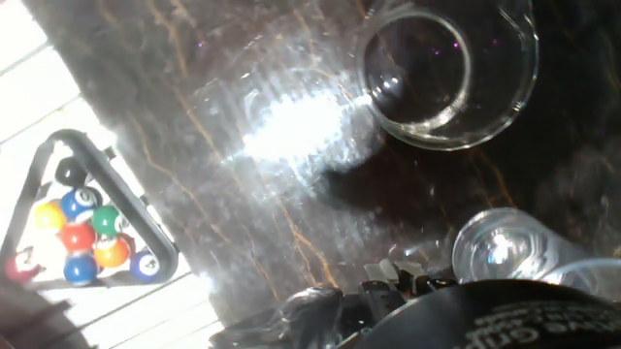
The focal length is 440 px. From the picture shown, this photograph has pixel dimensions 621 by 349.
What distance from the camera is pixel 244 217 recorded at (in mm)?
343

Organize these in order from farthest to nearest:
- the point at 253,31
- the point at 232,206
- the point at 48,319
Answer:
1. the point at 48,319
2. the point at 232,206
3. the point at 253,31

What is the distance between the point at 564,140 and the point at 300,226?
0.670 feet

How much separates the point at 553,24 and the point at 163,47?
0.278 meters

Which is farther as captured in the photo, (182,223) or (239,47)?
(182,223)

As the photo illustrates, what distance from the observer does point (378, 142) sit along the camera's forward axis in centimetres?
32.8

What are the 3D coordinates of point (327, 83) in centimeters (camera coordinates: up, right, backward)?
(6.9, 0.8, -32.2)

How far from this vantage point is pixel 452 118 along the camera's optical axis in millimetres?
304

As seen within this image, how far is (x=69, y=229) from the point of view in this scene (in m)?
0.338

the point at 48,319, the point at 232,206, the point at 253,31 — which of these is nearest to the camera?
the point at 253,31

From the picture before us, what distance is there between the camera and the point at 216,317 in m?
0.362

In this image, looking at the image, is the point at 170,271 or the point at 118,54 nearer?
the point at 118,54

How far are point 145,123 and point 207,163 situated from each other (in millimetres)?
55

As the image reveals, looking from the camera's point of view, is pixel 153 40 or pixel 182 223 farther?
pixel 182 223

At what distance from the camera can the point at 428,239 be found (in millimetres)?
339

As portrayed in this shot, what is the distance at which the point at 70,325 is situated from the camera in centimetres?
37.1

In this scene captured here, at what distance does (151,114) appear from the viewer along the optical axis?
0.333 meters

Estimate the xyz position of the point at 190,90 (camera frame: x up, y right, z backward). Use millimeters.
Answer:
(65, -94, -328)

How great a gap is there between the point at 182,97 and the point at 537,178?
0.270 meters

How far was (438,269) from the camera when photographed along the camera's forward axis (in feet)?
1.122

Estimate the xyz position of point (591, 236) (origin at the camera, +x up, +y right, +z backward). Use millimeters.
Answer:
(-44, 206, -331)

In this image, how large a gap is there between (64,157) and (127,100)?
0.066 meters

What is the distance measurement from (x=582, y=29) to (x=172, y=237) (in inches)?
13.30
